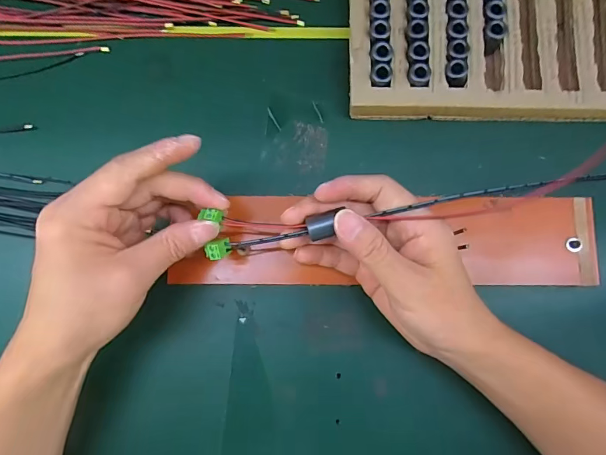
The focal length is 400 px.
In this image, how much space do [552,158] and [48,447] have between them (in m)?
0.440

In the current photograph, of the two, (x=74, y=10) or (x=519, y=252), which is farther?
(x=74, y=10)

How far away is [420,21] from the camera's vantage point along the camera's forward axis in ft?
1.060

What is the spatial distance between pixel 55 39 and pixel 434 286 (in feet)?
1.244

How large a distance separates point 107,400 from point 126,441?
3.5cm

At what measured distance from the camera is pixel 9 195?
33.8 cm

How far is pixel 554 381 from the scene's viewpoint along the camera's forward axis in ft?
0.839

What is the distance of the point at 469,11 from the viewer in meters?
0.326

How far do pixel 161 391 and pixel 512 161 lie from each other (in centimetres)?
35.1

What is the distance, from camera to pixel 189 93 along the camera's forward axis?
13.84 inches

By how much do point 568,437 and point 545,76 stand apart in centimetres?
27.2

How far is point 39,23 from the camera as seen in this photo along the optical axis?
0.354 metres

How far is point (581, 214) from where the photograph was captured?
1.066ft

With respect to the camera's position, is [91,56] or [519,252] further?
[91,56]

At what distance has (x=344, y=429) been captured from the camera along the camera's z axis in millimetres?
317

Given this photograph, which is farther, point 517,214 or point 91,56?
point 91,56

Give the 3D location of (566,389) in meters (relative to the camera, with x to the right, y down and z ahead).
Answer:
(0.169, 0.104, 0.256)

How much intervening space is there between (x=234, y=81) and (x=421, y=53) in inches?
6.25

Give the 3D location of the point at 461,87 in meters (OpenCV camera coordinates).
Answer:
(0.128, -0.113, 0.321)

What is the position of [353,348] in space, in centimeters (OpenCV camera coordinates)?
(4.0, 9.7, 32.2)

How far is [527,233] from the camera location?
322 mm
